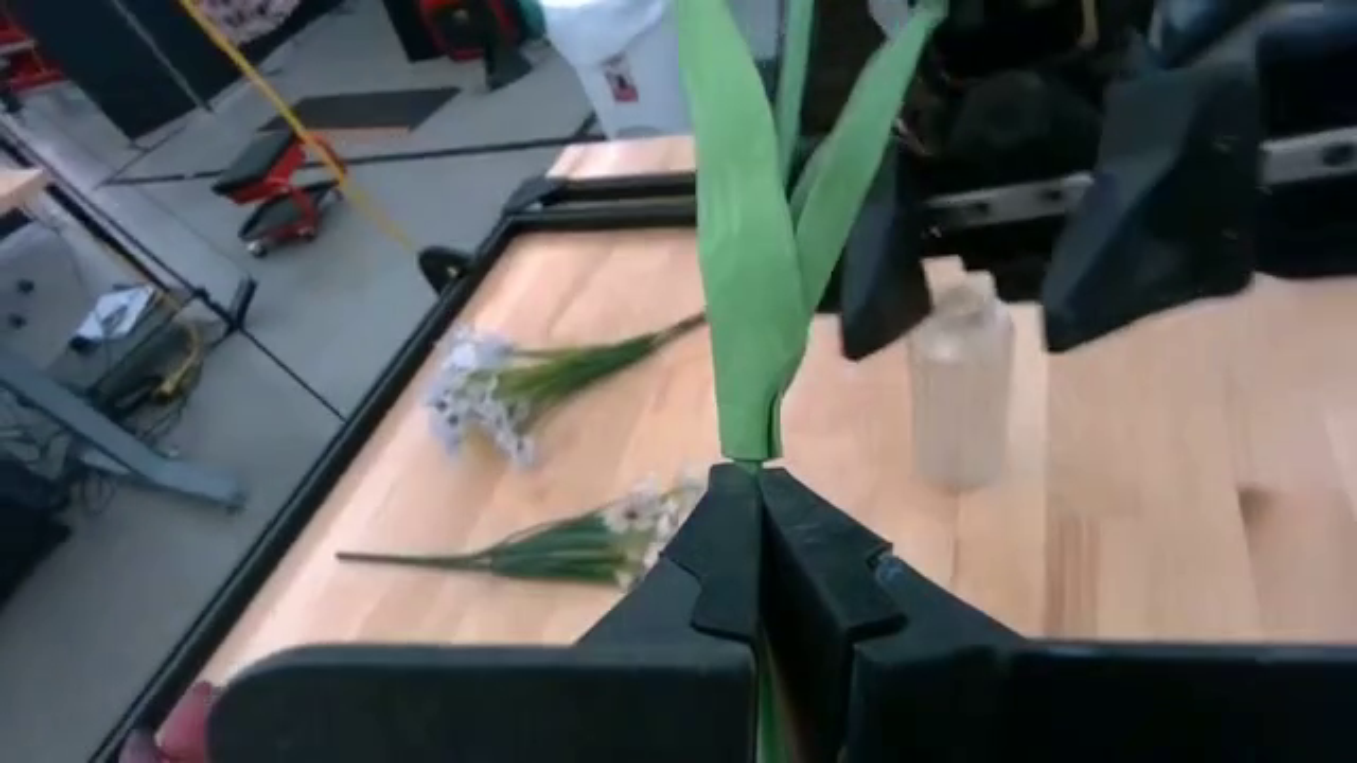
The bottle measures 5.1 cm across.
